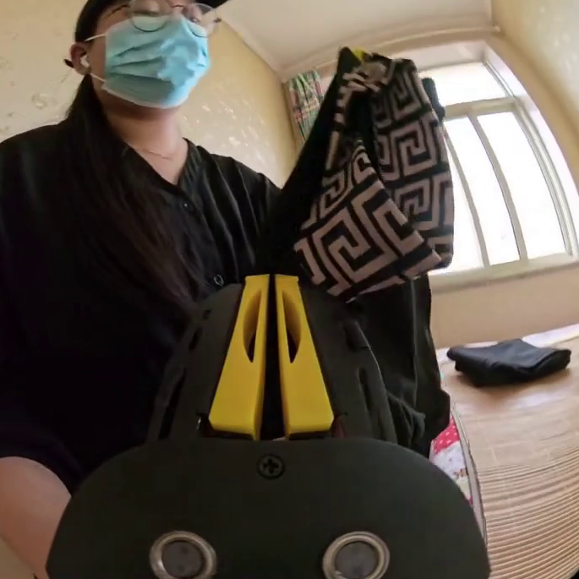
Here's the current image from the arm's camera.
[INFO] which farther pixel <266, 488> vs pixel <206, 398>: pixel <206, 398>
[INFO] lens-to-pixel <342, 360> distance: 7.8 centimeters
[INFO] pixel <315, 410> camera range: 6.4 centimeters
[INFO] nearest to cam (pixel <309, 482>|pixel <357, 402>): pixel <309, 482>
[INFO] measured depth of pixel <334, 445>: 5.0 centimeters
